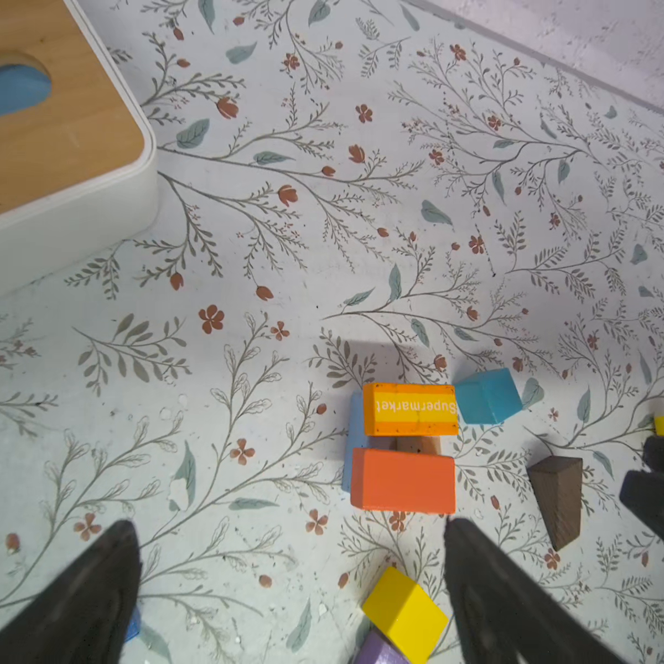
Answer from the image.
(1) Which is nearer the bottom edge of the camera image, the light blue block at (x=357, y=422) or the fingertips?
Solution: the fingertips
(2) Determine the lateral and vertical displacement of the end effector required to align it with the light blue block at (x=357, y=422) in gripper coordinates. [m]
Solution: 0.041 right, then 0.071 down
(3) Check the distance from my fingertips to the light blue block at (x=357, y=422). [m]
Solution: 0.153
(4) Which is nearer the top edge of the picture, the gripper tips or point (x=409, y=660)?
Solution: the gripper tips
